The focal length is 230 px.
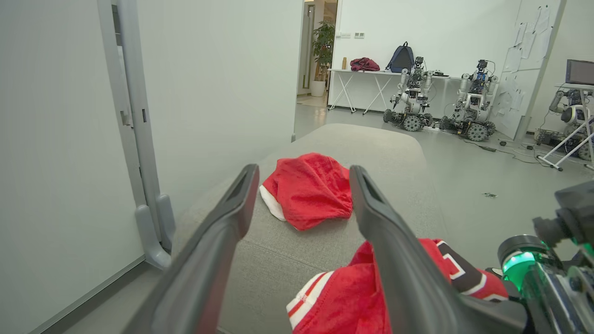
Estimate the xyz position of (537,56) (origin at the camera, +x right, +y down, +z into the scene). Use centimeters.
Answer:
(252.0, -107.6, 224.0)

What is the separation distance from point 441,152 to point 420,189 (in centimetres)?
197.4

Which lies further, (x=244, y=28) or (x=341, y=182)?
(x=244, y=28)

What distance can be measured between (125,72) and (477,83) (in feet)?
11.875

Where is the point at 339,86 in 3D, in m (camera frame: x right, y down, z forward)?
(0.796, -1.384, 4.286)

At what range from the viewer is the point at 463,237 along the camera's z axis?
1028mm

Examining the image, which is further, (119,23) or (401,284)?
(119,23)

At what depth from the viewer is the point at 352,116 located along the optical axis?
395.2cm

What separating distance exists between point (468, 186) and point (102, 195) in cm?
190.9

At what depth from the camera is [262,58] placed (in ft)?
3.326

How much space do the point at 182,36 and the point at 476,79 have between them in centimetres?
346.4

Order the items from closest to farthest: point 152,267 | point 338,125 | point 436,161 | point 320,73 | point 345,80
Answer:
point 152,267 → point 338,125 → point 436,161 → point 345,80 → point 320,73

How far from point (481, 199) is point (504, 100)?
2.341 metres

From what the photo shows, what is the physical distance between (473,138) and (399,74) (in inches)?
59.65

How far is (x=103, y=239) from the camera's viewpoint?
1.805 ft

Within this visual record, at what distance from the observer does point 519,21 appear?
263.6cm

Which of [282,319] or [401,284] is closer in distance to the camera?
[401,284]

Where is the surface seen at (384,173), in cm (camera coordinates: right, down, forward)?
(24.8, 4.0, 64.1)

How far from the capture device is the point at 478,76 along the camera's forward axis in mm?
2803

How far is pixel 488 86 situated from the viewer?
9.355 ft

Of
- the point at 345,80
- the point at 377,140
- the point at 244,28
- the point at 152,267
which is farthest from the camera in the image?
the point at 345,80

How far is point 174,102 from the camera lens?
0.666 m

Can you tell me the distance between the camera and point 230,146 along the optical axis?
941 mm
